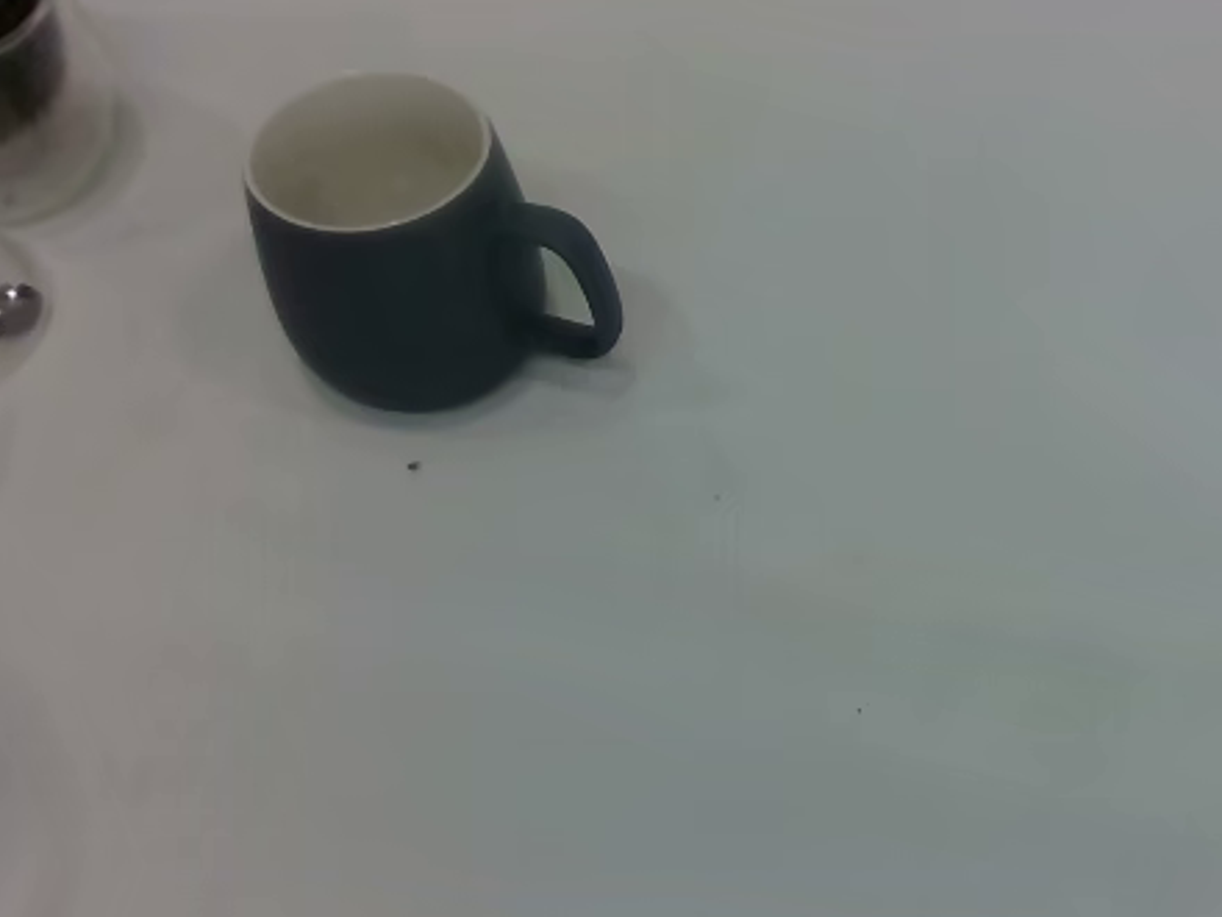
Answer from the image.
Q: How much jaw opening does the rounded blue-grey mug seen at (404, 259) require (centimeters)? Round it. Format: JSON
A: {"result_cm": 9}
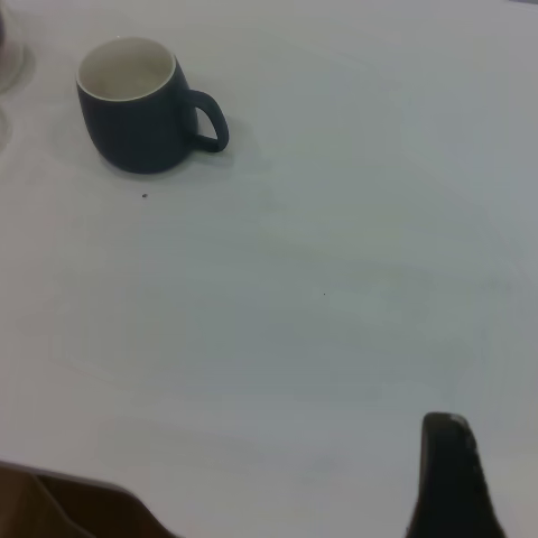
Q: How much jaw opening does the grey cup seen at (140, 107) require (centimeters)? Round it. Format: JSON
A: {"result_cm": 9}
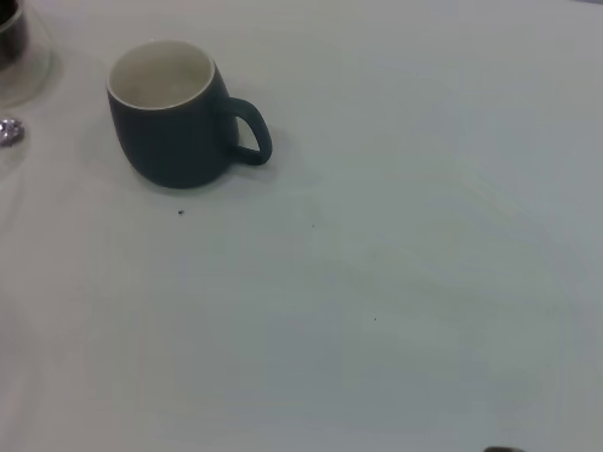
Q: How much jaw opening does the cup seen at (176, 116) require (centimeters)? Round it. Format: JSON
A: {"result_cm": 9}
